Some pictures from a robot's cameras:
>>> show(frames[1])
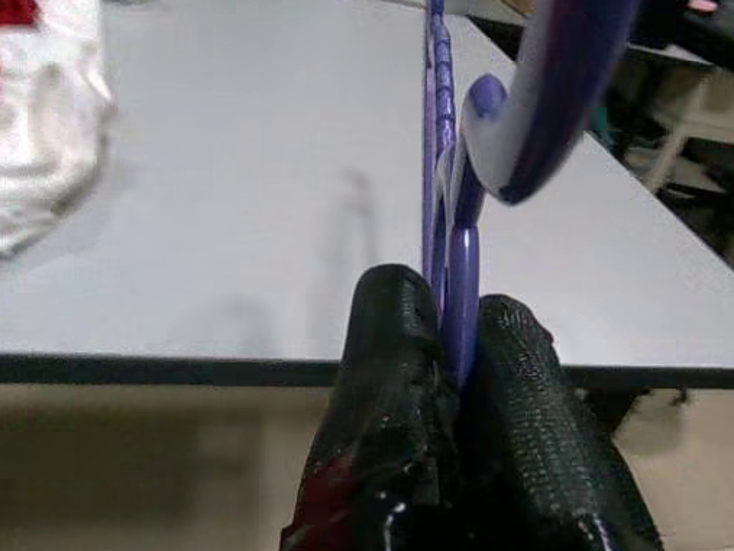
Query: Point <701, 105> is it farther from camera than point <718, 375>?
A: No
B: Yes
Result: B
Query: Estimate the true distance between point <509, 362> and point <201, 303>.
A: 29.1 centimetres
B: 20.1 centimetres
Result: B
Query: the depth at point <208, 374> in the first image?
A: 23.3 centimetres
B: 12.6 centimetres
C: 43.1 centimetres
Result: A
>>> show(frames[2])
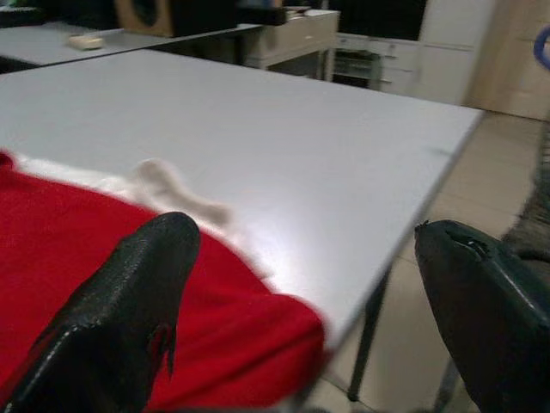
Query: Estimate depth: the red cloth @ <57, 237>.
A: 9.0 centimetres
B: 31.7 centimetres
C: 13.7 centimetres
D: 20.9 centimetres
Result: D
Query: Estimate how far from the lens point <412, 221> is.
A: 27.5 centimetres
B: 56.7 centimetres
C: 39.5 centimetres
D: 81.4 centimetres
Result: A
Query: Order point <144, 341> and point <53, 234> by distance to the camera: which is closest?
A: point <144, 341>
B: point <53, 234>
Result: A
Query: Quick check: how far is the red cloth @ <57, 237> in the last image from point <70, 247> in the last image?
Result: 1.4 centimetres.
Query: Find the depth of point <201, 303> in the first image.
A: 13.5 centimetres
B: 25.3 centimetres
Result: B
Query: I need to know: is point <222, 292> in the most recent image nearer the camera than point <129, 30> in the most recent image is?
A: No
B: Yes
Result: B
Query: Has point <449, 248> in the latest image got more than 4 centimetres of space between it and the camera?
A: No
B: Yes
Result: B
